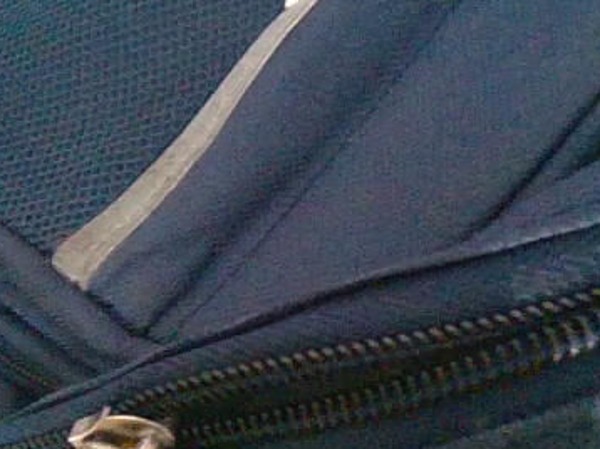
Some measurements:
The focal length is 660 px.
In camera coordinates, the surface at x=476, y=369 has a depth of seven centimetres.
Relative to the camera, the surface at x=557, y=426 sits at a depth of seven centimetres.
The range from the camera to the surface at x=419, y=339 is seven centimetres.
In camera coordinates, the surface at x=387, y=312 has a depth of eight centimetres.
The estimated depth of the surface at x=315, y=372 from the camera is eight centimetres.
From the look of it, the surface at x=428, y=310 is seven centimetres from the camera.
The photo places the surface at x=178, y=416 at a depth of eight centimetres.
